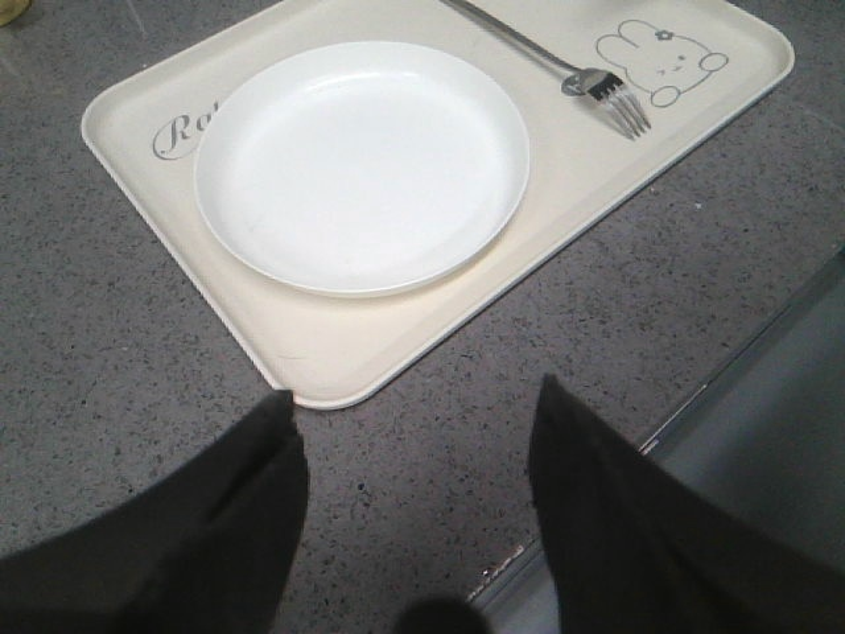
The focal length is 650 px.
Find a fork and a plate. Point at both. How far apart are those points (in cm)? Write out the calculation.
Fork: pixel (594, 82), depth ≈ 39.6 cm
Plate: pixel (362, 168), depth ≈ 37.3 cm
Offset in the image plane ≈ 15.0 cm
Depth offset = 39.6 - 37.3 = 2.3 cm
Total distance = sqrt(offset in the image plane^2 + depth offset^2) = sqrt(15.0^2 + 2.3^2) = 15.2 cm
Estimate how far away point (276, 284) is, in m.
0.34
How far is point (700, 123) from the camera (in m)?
0.38
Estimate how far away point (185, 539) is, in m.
0.07
